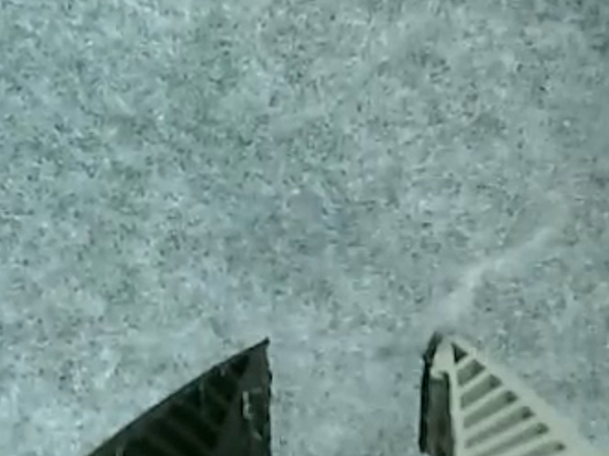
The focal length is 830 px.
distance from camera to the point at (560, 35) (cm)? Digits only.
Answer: 15.0
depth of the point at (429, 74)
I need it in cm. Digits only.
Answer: 15.0
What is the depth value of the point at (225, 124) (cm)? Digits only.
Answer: 15.2
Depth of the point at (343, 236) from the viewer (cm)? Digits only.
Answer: 15.1
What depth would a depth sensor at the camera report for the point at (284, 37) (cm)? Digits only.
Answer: 15.1
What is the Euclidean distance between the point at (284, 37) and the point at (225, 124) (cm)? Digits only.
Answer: 1.9
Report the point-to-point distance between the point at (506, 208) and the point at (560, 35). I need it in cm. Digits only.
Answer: 3.2
